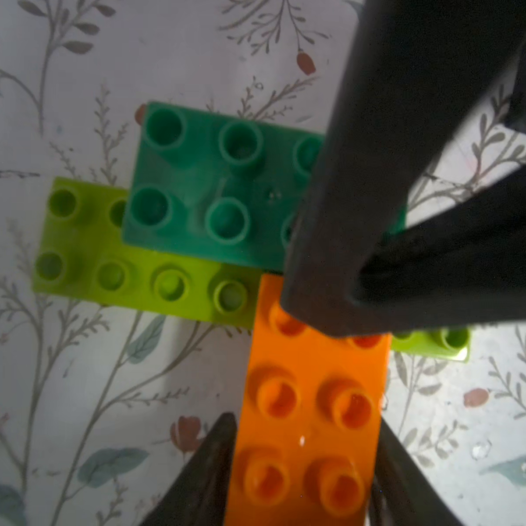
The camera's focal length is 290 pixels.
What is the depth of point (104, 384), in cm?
9.4
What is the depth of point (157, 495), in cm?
9.4
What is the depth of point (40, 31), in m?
0.10
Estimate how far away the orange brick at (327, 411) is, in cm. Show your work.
Actual size ≈ 3.4 cm
Edges: (243, 399), (381, 419)
Size in pixels = √((381 - 243)² + (419 - 399)²) = 139 px
Depth = focal length · actual size / size in pixels = 290 · 3.4 / 139 = 7.1 cm
